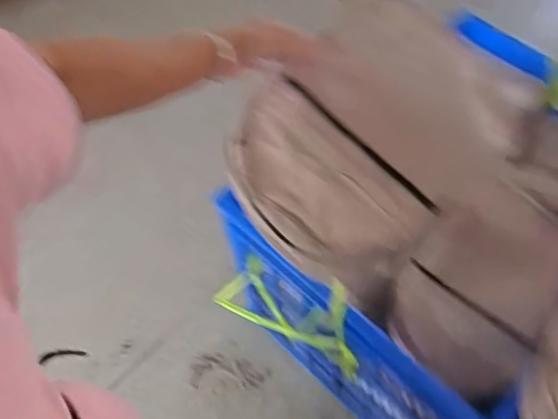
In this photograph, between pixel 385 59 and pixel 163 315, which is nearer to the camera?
pixel 385 59

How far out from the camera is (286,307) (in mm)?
1096

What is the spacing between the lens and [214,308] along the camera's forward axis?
1334 mm

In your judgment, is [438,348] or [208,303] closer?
[438,348]

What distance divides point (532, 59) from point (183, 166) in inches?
33.92

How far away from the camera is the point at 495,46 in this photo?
122.5 centimetres

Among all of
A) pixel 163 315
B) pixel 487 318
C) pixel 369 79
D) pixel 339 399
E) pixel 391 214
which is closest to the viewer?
pixel 391 214

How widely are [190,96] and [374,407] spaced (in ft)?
2.554

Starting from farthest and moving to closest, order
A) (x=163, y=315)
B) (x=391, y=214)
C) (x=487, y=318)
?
(x=163, y=315) > (x=487, y=318) > (x=391, y=214)

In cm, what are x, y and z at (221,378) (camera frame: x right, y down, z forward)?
(-12.8, 39.1, 128.8)

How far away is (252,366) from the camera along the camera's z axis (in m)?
1.291

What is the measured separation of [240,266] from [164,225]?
0.947 feet

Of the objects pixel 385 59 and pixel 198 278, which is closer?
pixel 385 59

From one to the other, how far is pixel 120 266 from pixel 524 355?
92.8 centimetres

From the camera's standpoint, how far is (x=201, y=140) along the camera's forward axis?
126.1 centimetres

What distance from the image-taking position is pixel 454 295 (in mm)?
926

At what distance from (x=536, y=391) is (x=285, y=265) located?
438 mm

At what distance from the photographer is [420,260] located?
3.079ft

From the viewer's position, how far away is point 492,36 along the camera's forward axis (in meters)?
1.227

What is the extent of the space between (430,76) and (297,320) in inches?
23.02

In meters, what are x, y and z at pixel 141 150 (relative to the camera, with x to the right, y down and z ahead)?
(-0.313, -0.138, 1.306)

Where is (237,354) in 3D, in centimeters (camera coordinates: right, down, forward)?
(-9.4, 34.0, 130.7)

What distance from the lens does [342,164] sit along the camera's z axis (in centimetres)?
65.8
